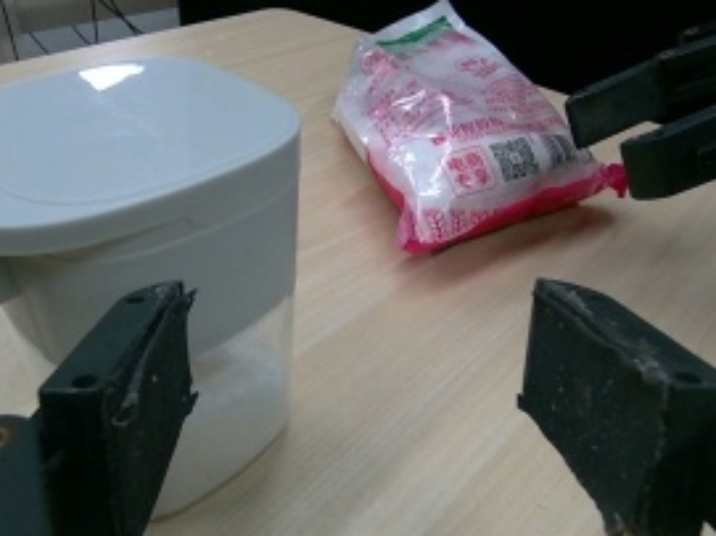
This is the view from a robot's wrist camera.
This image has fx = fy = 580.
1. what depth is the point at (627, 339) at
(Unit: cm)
Roughly 7.9 cm
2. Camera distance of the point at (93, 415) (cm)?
Roughly 6.4 cm
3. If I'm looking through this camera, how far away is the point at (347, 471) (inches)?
Roughly 7.6 in
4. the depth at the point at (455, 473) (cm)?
Roughly 19.7 cm
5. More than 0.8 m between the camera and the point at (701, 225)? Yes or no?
No
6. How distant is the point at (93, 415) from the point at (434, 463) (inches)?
Roughly 6.1 in
